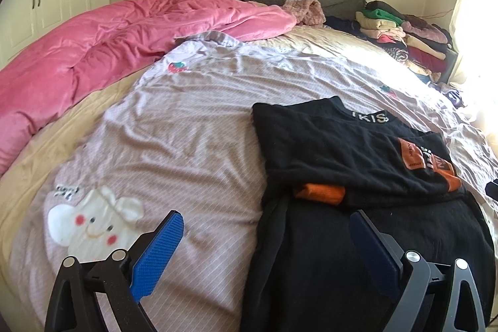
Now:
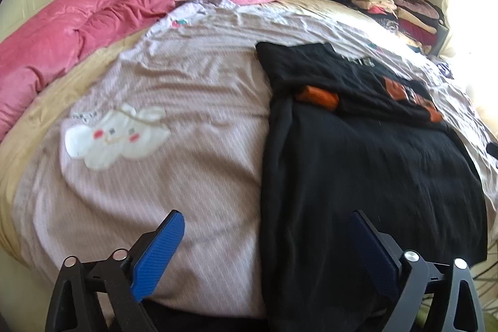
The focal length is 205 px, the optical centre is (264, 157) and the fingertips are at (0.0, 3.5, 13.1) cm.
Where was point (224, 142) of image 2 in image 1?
[200, 271]
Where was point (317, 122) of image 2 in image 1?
[314, 233]
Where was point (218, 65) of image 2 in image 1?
[206, 138]
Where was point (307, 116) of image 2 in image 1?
[303, 226]
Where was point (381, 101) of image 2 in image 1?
[395, 184]
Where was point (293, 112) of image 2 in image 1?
[287, 222]
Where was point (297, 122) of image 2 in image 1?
[289, 239]
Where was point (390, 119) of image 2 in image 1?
[402, 204]
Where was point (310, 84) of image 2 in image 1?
[311, 181]
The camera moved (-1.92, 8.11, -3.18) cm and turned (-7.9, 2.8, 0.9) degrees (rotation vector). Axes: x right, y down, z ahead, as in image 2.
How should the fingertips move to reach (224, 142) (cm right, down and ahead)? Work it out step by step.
Same point in image 1: (200, 271)
Lens distortion: too large to triangulate
Depth by eye ≈ 17.2 cm
Right of the camera = (x - centre x) · depth / focal length = (224 - 264) · 17.2 / 205 = -3.4 cm
Down from the camera = (y - centre y) · depth / focal length = (142 - 157) · 17.2 / 205 = -1.3 cm
From the fingertips = (right, down, depth) - fingertips = (-3.4, -1.3, 17.2) - (0.0, 3.5, 13.1) = (-3.4, -4.8, 4.1) cm
Between the fingers? no
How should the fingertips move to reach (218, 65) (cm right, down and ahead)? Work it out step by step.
Same point in image 1: (206, 138)
Lens distortion: too large to triangulate
Depth by eye ≈ 28.9 cm
Right of the camera ≈ -7.2 cm
Down from the camera ≈ -14.3 cm
From the fingertips = (right, down, depth) - fingertips = (-7.2, -14.3, 28.9) - (0.0, 3.5, 13.1) = (-7.2, -17.8, 15.8) cm
Between the fingers? no
